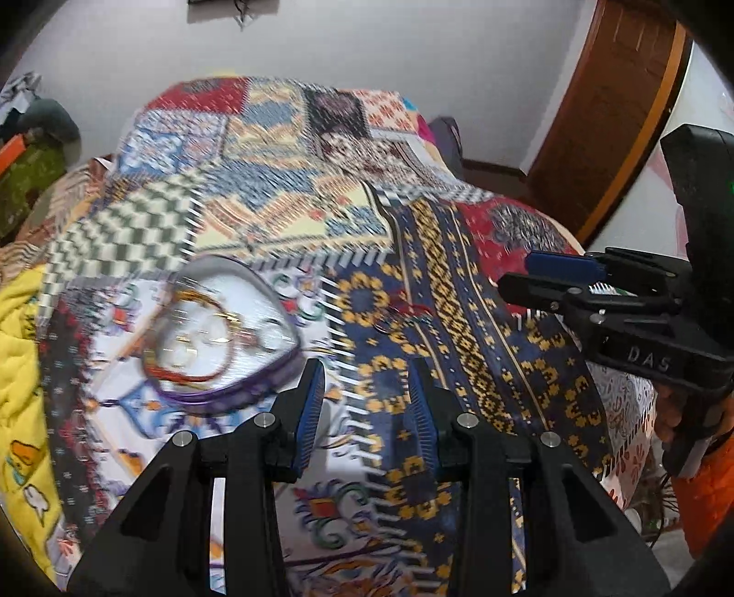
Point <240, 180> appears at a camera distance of 24 centimetres.
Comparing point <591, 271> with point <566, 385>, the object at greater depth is point <566, 385>.
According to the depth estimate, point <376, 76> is 112 centimetres from the camera.
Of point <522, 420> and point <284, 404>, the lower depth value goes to point <284, 404>.
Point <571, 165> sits 137 centimetres from the camera.
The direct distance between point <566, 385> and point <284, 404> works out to 20 centimetres.
